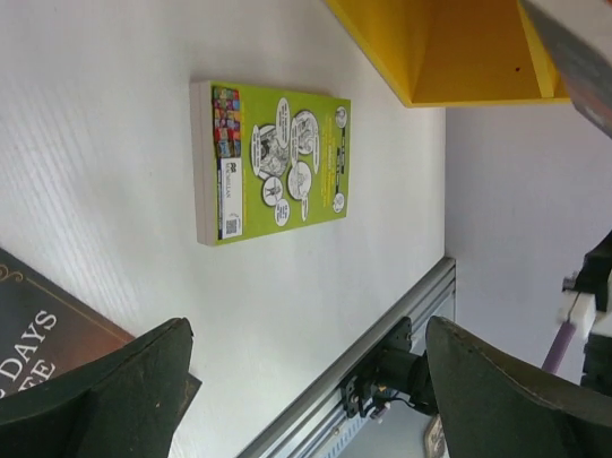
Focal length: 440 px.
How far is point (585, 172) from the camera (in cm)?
68.4
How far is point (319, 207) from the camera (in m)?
0.474
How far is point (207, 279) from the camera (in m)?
0.400
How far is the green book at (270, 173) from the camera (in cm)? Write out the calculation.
Actual size ≈ 12.9 cm
Endpoints: (270, 88), (270, 233)
Apparent size = 233 - 88 = 145 px
Depth = focal length × actual size / apparent size = 440 × 12.9 / 145 = 39.1 cm
